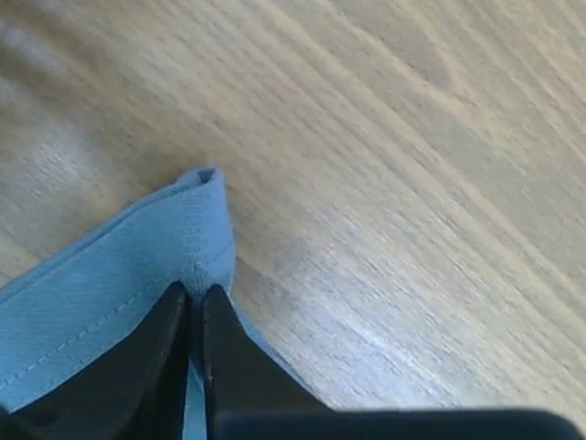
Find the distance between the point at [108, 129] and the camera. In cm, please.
roughly 14.2 cm
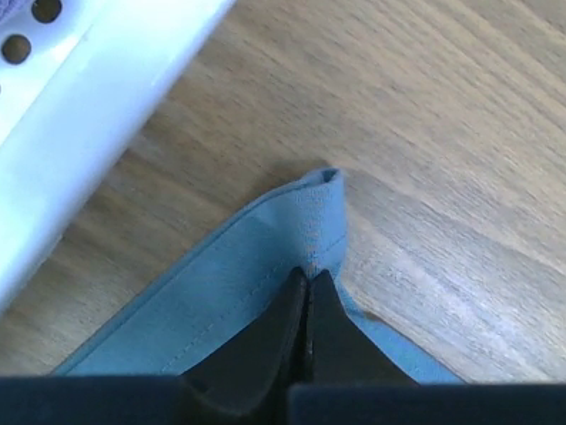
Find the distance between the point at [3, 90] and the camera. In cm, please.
roughly 13.6 cm
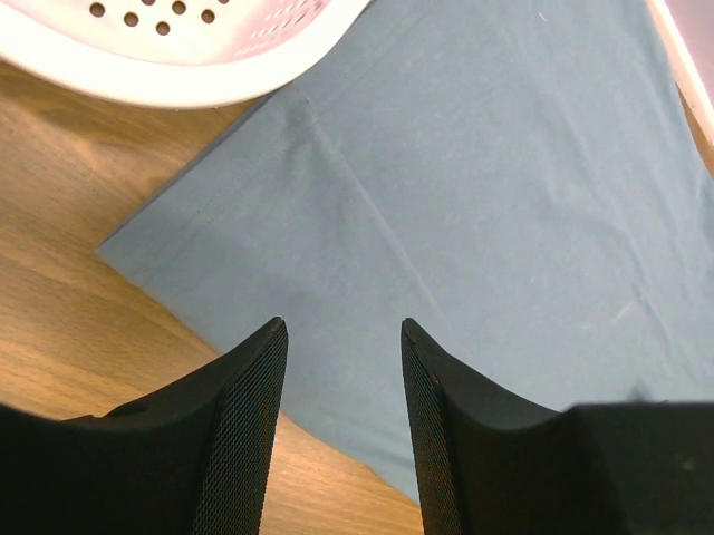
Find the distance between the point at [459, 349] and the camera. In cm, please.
roughly 30.0 cm
